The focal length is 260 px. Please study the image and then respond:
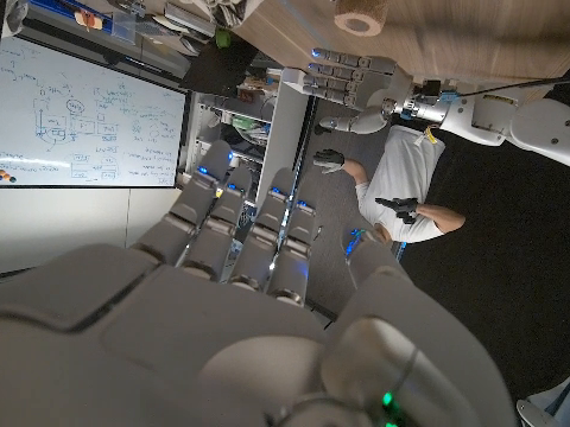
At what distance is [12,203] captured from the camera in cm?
178.6

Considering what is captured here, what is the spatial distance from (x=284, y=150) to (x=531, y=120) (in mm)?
1910

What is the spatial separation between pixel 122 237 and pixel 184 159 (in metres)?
0.861

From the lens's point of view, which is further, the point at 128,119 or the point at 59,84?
the point at 128,119

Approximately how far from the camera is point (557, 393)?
155.1 centimetres

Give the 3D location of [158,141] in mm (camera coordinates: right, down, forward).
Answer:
(-1027, -537, 2184)

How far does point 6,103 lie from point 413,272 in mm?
2768

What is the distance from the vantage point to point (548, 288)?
1589 mm

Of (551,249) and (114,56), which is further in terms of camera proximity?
(114,56)

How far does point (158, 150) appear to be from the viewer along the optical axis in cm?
220.7

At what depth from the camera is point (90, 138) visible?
5.970 ft

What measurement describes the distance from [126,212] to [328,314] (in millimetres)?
1998

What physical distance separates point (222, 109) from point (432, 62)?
206.3 centimetres

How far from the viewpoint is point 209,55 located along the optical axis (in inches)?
36.95

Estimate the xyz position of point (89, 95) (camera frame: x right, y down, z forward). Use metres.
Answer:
(-1.254, -0.700, 1.745)

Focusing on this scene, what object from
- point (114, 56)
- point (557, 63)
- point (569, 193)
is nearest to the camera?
point (557, 63)

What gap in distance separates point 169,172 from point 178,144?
0.804 feet

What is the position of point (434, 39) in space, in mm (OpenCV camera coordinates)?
(272, -292, 480)

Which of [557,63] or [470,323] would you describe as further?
[470,323]

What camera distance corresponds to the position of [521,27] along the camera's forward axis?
0.376 meters

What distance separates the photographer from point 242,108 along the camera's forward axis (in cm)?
231.4

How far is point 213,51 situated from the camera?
3.049ft

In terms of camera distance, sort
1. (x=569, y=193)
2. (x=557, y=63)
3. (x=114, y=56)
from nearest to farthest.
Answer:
(x=557, y=63)
(x=569, y=193)
(x=114, y=56)
